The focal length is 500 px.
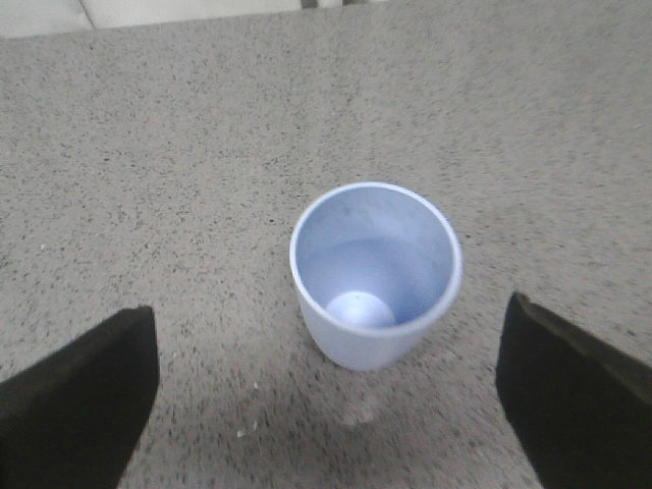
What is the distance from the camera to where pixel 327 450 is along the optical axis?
282 mm

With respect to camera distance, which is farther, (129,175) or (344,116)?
(344,116)

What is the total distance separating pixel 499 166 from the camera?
15.49 inches

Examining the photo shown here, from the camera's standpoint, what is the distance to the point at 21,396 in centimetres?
6.9

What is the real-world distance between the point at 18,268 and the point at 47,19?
241 mm

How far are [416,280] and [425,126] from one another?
0.18 metres

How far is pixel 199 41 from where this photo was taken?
0.46 metres

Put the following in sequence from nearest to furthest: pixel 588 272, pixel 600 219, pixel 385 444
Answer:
pixel 385 444
pixel 588 272
pixel 600 219

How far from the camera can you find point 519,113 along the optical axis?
0.42 metres

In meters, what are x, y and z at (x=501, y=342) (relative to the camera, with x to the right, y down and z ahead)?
(0.036, 0.025, 0.105)

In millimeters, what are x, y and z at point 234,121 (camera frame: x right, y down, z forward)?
(-76, -82, 411)

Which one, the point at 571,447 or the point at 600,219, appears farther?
the point at 600,219

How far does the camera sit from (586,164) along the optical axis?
0.40 m

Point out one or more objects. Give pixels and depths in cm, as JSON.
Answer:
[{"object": "matte pale blue tapered cup", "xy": [376, 273], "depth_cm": 31.2}, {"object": "speckled grey stone bench", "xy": [205, 153], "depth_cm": 39.3}]

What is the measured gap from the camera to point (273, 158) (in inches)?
15.41

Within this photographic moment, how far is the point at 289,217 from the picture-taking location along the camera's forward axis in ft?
1.19

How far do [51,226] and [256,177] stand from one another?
147 millimetres

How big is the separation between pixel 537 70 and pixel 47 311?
436mm
